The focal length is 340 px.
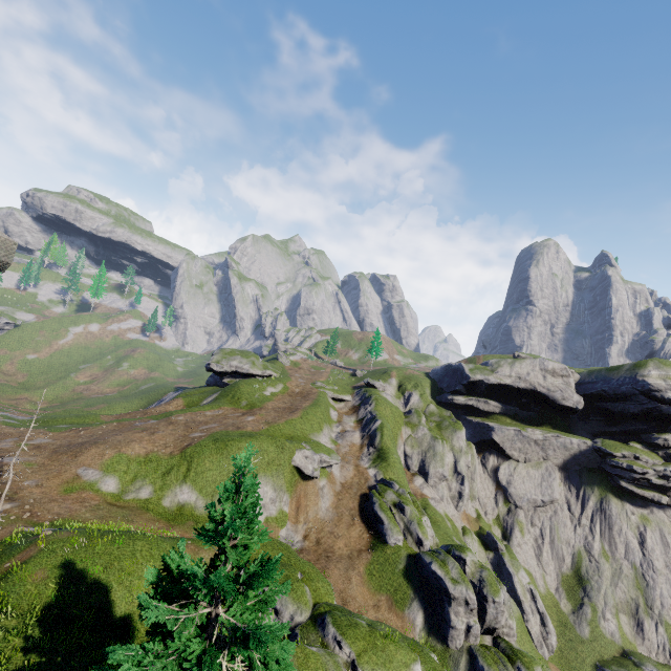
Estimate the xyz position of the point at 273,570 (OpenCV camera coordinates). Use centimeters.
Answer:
(-176, 664, 947)

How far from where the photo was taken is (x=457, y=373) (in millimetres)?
67750

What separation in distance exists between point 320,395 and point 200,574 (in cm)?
4798

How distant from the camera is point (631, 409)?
56656mm

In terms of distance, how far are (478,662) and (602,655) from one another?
3365 cm

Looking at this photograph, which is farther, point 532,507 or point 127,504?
point 532,507

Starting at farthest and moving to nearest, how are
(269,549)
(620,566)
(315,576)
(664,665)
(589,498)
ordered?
(589,498) → (620,566) → (664,665) → (269,549) → (315,576)

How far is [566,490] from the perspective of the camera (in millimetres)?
56125

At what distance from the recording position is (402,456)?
180ft

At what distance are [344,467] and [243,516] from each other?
34.8 metres

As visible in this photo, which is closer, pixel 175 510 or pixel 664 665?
pixel 175 510

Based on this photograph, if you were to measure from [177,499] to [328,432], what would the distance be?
21.8 m

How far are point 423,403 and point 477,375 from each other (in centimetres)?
1142

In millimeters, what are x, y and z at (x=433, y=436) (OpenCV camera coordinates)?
(16335, 16859, 55906)

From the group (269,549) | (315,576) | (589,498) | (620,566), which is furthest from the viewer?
(589,498)

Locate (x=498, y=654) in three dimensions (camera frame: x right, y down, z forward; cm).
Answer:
(1203, 2355, 2475)

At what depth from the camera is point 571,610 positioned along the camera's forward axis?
46375 millimetres

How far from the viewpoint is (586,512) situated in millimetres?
53688

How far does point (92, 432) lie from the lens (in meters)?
37.7

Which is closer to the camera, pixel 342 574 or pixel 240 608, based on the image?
pixel 240 608

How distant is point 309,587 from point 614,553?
54.6m

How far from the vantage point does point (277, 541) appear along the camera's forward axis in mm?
25047

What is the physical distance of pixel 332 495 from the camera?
37.4 m
